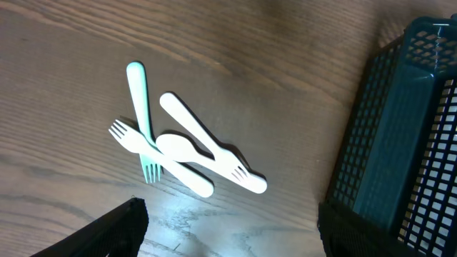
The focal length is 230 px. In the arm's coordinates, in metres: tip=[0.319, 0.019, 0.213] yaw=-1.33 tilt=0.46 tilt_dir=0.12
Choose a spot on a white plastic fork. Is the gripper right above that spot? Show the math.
White plastic fork: pixel (226, 159)
Where the gripper would land: (220, 154)
Offset right in the image ≈ 0.008 m
Offset up in the image ≈ -0.006 m
Image right, in the arm's axes = (cos(yaw), sin(yaw)) = (cos(-1.33), sin(-1.33)) = (0.238, -0.971)
Image up, in the arm's axes = (-sin(yaw), cos(yaw)) = (0.971, 0.238)
Move = offset right * image right + offset up * image up = 0.008 * (0.238, -0.971) + (-0.006) * (0.971, 0.238) = (-0.004, -0.009) m
New position = tip + move = (0.319, 0.019) + (-0.004, -0.009) = (0.315, 0.010) m
Length of the move = sqrt((-0.004)^2 + (-0.009)^2) = 0.010 m
Lined up (within 0.02 m)? 0.010 < 0.02, so yes
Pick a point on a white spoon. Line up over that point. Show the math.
White spoon: pixel (175, 146)
Where the gripper would land: (220, 154)
Offset right in the image ≈ -0.059 m
Offset up in the image ≈ 0.009 m
Image right, in the arm's axes = (cos(yaw), sin(yaw)) = (cos(-1.33), sin(-1.33)) = (0.238, -0.971)
Image up, in the arm's axes = (-sin(yaw), cos(yaw)) = (0.971, 0.238)
Move = offset right * image right + offset up * image up = -0.059 * (0.238, -0.971) + 0.009 * (0.971, 0.238) = (-0.005, 0.059) m
New position = tip + move = (0.319, 0.019) + (-0.005, 0.059) = (0.314, 0.078) m
Length of the move = sqrt((-0.005)^2 + 0.059^2) = 0.059 m
Lined up before the move (within 0.02 m)? 0.059 >= 0.02, so no
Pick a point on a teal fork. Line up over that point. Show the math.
Teal fork: pixel (136, 68)
Where the gripper would land: (220, 154)
Offset right in the image ≈ -0.111 m
Offset up in the image ≈ 0.113 m
Image right, in the arm's axes = (cos(yaw), sin(yaw)) = (cos(-1.33), sin(-1.33)) = (0.238, -0.971)
Image up, in the arm's axes = (-sin(yaw), cos(yaw)) = (0.971, 0.238)
Move = offset right * image right + offset up * image up = -0.111 * (0.238, -0.971) + 0.113 * (0.971, 0.238) = (0.083, 0.135) m
New position = tip + move = (0.319, 0.019) + (0.083, 0.135) = (0.402, 0.154) m
Length of the move = sqrt(0.083^2 + 0.135^2) = 0.158 m
Lined up before the move (within 0.02 m)? 0.158 >= 0.02, so no
